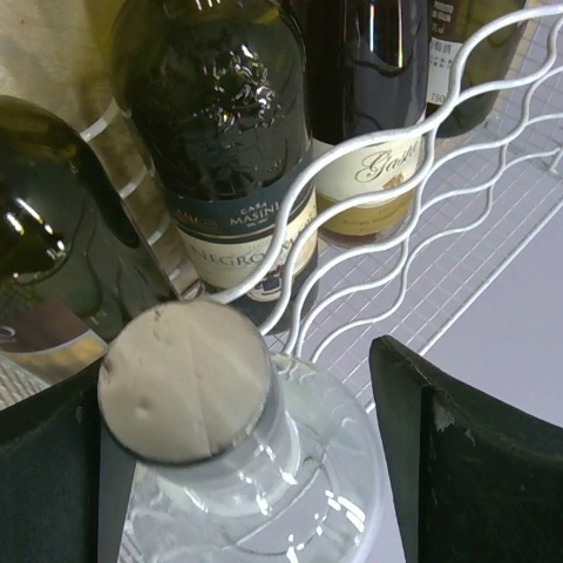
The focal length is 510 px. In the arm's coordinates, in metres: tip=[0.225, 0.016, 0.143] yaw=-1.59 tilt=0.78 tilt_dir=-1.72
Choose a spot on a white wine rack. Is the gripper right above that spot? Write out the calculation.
White wine rack: at (531, 151)
Where the gripper would land: (115, 208)
Gap right in the picture: about 0.305 m
Gap up in the picture: about -0.129 m (as if seen from straight overhead; perspective puts the point's pixel above the landing spot)
Picture right, in the arm's axes = (cos(yaw), sin(yaw)) = (cos(-1.59), sin(-1.59)) = (-0.019, -1.000)
Picture up, in the arm's axes = (-sin(yaw), cos(yaw)) = (1.000, -0.019)
Move = gap right * picture right + gap up * picture up = 0.305 * (-0.019, -1.000) + (-0.129) * (1.000, -0.019) = (-0.135, -0.303) m
New position = tip + move = (0.225, 0.016) + (-0.135, -0.303) = (0.090, -0.287) m
Length of the move = sqrt((-0.135)^2 + (-0.303)^2) = 0.332 m
Lined up (within 0.02 m)? 0.332 >= 0.02, so no
